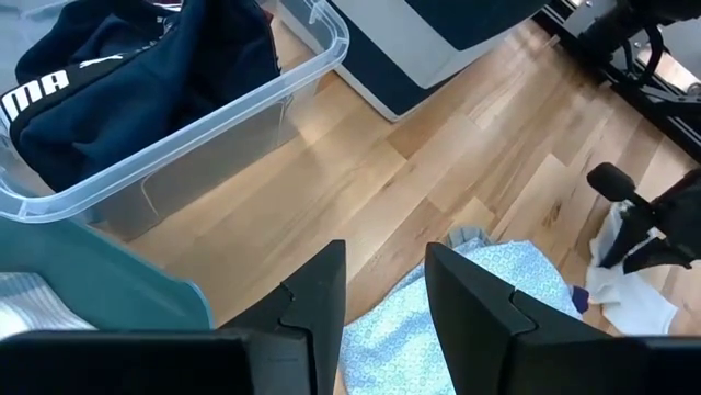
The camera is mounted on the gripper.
Q1. how far the small white cloth at (33, 308) from gripper fingers
A rough figure will do.
A1. Roughly 13 inches

